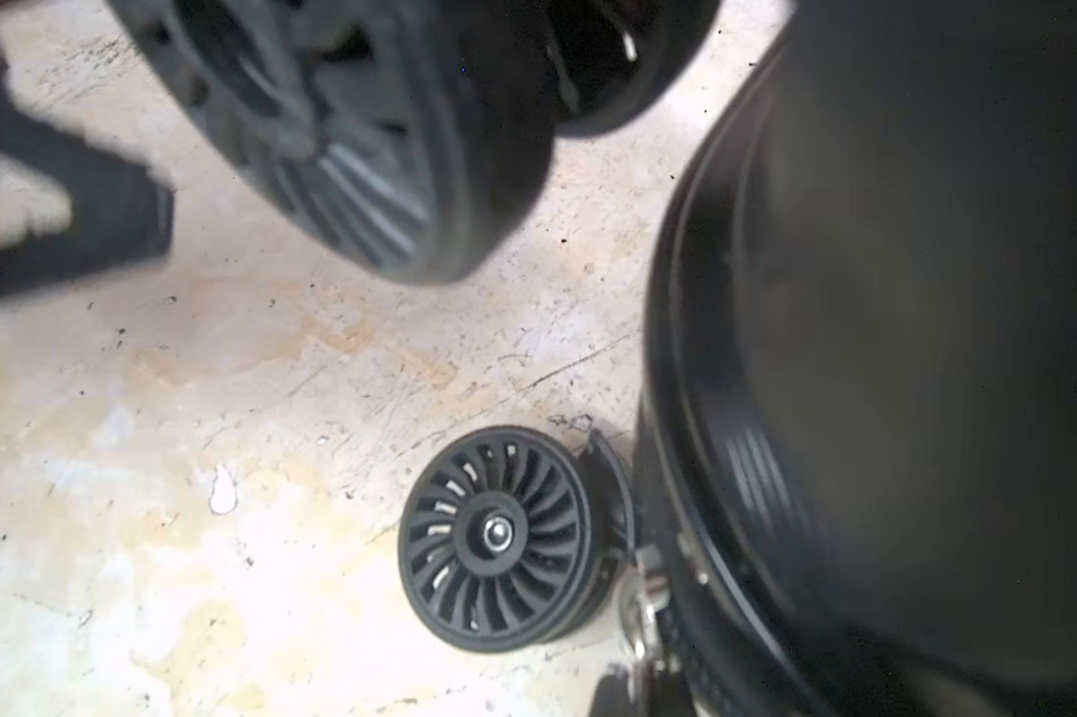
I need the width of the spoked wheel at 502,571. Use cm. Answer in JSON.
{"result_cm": 5.1}
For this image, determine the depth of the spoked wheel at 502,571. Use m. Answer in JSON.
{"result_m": 0.161}
